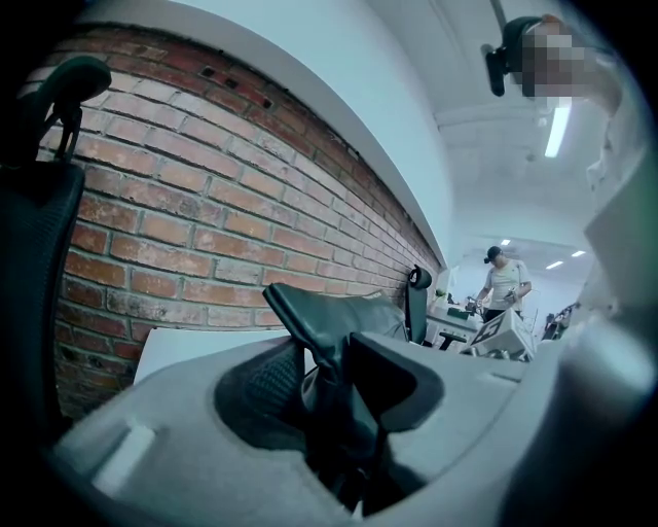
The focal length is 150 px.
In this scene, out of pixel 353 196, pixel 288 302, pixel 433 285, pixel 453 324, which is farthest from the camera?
pixel 433 285

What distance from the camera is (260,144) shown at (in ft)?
1.072

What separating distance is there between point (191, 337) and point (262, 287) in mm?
214

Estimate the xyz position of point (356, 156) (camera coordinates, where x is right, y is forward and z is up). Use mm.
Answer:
(115, 564, 431)

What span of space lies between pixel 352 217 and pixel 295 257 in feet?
0.960

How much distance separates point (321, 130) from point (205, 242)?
49.6 cm

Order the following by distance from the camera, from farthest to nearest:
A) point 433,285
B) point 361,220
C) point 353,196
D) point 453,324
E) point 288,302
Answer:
point 433,285 → point 453,324 → point 361,220 → point 353,196 → point 288,302

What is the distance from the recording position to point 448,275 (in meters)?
2.226

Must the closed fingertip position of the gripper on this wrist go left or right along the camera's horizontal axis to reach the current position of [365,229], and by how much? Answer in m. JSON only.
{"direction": "right", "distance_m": 0.157}

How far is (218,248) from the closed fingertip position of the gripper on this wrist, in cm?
33.6

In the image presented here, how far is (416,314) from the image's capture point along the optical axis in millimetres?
991

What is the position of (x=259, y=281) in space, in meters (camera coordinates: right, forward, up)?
(-0.181, 0.388, -0.052)

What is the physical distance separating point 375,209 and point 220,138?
654 mm

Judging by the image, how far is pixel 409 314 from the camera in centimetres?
90.9

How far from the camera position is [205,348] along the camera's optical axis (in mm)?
281

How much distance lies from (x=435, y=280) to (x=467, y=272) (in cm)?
308.1

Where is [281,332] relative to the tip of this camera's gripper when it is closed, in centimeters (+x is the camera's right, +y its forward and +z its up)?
(-15.4, 33.7, -16.8)

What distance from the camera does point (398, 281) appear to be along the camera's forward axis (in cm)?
102.4

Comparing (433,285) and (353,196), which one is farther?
(433,285)

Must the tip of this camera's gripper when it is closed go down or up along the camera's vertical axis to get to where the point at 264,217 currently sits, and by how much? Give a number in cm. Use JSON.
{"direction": "up", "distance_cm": 16.6}

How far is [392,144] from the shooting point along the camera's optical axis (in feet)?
1.601

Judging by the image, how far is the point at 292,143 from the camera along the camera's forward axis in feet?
1.258

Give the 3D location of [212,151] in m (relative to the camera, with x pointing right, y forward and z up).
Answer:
(-0.261, 0.257, 0.248)

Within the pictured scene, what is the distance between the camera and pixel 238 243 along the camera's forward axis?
0.338 m

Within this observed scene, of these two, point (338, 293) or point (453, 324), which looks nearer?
point (338, 293)

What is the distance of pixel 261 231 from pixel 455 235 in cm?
308.5

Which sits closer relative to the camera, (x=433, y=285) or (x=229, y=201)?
(x=229, y=201)
